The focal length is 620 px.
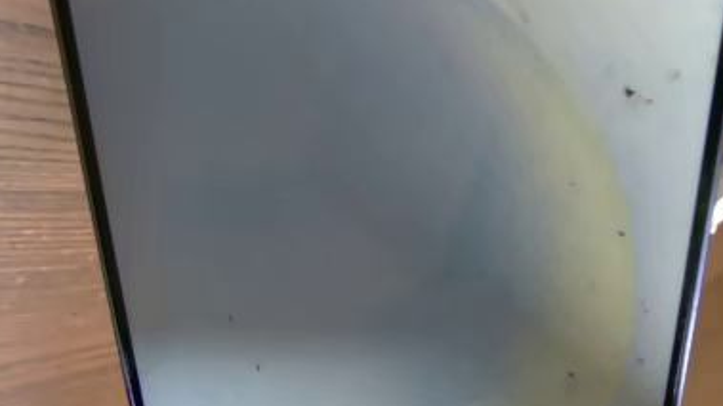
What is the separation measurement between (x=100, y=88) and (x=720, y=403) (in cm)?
102.1

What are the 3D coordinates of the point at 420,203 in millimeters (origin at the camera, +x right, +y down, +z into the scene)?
(8, 0, 80)

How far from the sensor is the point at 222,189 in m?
0.079

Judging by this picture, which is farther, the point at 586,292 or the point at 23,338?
the point at 23,338

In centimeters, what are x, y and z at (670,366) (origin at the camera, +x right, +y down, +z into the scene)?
(4.5, 2.4, 8.5)

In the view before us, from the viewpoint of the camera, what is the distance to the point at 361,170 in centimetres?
7.9

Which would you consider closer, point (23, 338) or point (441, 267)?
point (441, 267)

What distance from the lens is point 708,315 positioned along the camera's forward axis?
2.886 feet

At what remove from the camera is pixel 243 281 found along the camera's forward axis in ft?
0.269

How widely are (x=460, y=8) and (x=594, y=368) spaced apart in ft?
0.172

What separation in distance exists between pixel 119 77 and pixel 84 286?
0.668 feet

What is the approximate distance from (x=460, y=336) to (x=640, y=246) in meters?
0.027

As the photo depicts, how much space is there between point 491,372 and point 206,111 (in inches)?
2.02

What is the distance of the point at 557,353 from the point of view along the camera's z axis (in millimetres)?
84

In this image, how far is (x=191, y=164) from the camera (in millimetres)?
79

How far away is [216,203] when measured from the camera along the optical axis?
0.080 m

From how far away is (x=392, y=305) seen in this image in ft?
0.273

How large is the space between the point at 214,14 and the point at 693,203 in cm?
6.5

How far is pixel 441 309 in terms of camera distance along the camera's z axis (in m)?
0.083

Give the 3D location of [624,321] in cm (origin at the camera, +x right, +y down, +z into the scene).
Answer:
(3.7, 1.7, 8.3)
